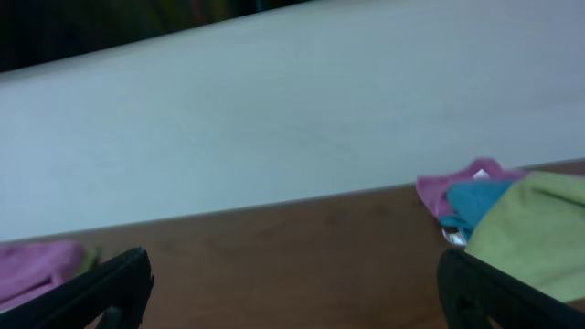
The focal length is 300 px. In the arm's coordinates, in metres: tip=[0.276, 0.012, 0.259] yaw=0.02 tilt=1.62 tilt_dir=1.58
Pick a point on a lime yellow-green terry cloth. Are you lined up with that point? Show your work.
Lime yellow-green terry cloth: at (526, 240)
Going straight down, the gripper lands: below the image
Gap right in the image ≈ 0.262 m
Gap up in the image ≈ 0.245 m
Image right, in the arm's axes = (cos(yaw), sin(yaw)) = (cos(0.02), sin(0.02)) = (1.000, 0.020)
Image up, in the arm's axes = (-sin(yaw), cos(yaw)) = (-0.020, 1.000)
Move = gap right × image right + gap up × image up = 0.262 × (1.000, 0.020) + 0.245 × (-0.020, 1.000) = (0.257, 0.250) m
Target = tip + move = (0.276, 0.012) + (0.257, 0.250) = (0.533, 0.262) m
Distance to move = √(0.257² + 0.250²) = 0.359 m
Lined up (within 0.02 m)? 0.359 ≥ 0.02, so no
